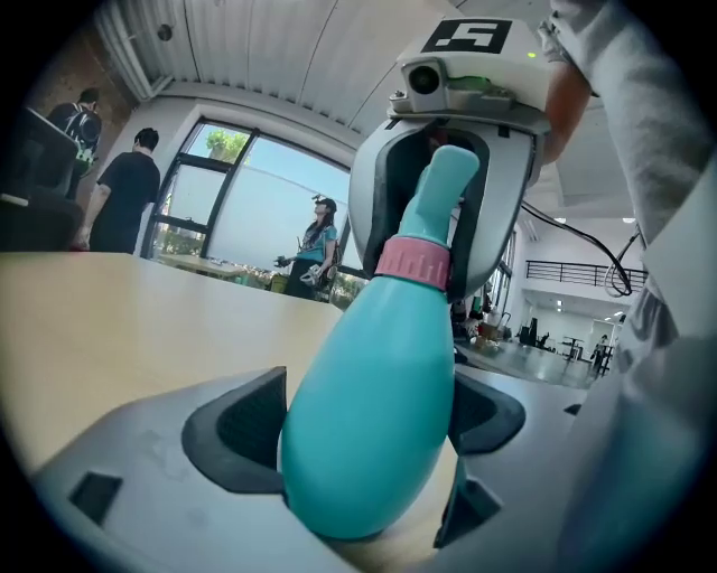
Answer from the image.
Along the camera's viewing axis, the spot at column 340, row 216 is 2.2 m out.
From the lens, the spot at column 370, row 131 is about 1.6 m away.
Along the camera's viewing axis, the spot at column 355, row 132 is 1.7 m out.
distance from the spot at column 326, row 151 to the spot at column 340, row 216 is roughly 0.9 m
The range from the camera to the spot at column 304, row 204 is 2.0 m.
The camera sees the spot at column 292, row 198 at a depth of 1.9 m.
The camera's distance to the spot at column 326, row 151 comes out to 1.8 m.
